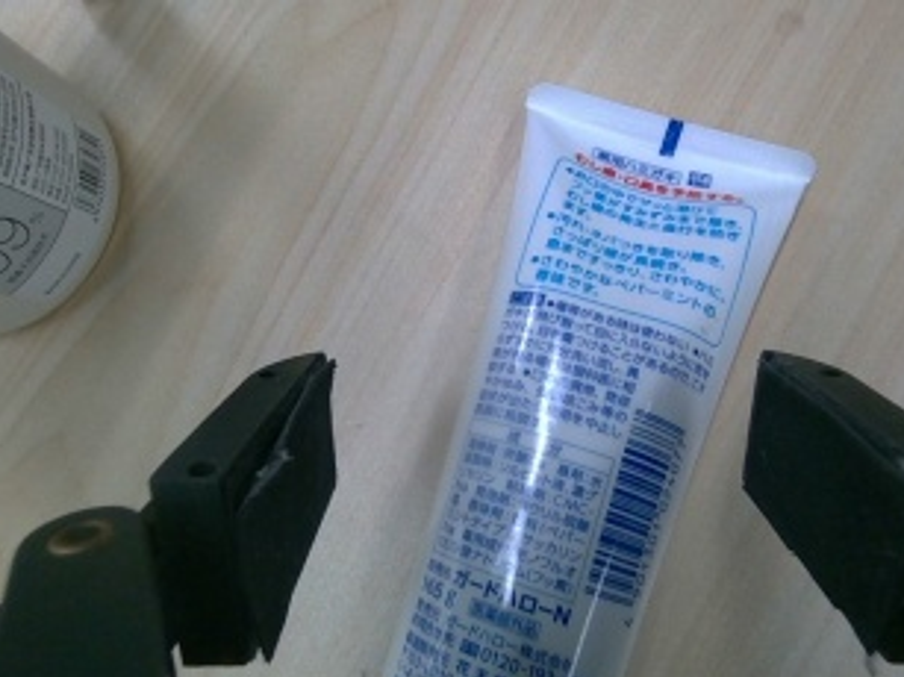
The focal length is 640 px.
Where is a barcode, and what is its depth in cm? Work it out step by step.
Pixel: (655, 442)
Edges: (610, 598), (662, 420)
Size in pixels = sqrt((662 - 610)^2 + (598 - 420)^2) = 185 px
True size: about 3.1 cm
Depth = focal length * true size / size in pixels = 640 * 3.1 / 185 = 10.7 cm
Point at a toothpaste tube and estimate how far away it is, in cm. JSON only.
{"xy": [655, 201], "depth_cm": 13.1}
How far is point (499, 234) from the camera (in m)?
0.146
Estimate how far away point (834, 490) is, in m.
0.077
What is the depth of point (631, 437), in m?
0.108
